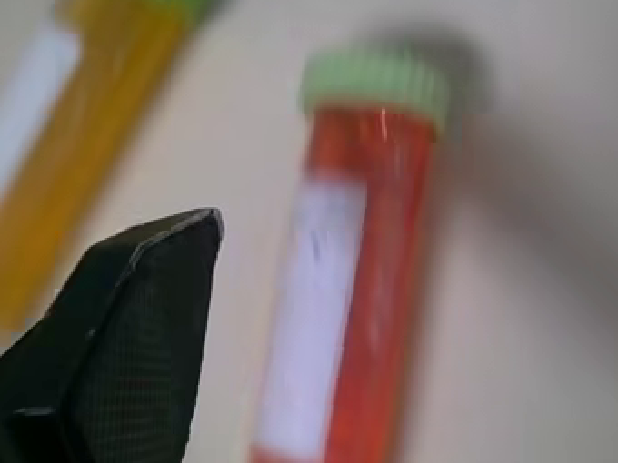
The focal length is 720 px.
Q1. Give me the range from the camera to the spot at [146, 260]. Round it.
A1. 8cm

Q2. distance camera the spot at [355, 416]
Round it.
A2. 16cm

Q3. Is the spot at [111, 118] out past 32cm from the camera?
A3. nope

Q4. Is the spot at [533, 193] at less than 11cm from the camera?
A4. nope

